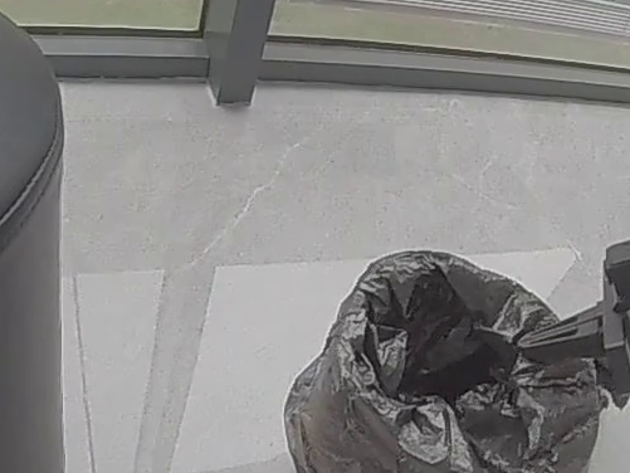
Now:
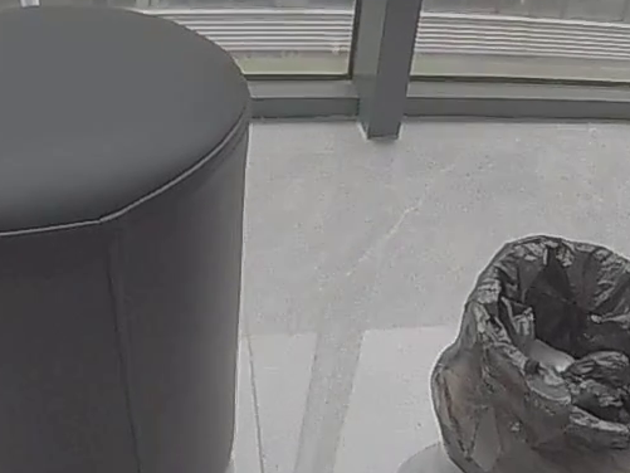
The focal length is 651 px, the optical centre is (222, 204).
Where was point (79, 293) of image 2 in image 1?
out of view
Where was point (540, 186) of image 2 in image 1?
[398, 164]
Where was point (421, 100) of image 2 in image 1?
[278, 63]
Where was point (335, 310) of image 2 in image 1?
[177, 309]
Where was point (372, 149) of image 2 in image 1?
[222, 116]
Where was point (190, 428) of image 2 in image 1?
out of view
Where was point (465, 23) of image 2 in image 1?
out of view
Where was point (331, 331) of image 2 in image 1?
[173, 335]
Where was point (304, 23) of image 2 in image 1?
out of view
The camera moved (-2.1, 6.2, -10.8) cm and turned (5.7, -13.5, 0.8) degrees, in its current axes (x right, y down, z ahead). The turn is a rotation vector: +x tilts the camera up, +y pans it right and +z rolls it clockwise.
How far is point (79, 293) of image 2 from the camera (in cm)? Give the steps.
Match in image 1: out of view, so can't triangulate
Estimated depth: about 34.5 cm
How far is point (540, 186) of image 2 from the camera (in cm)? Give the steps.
Match in image 1: (398, 164)
Lens distortion: too large to triangulate
Estimated depth: about 110.0 cm
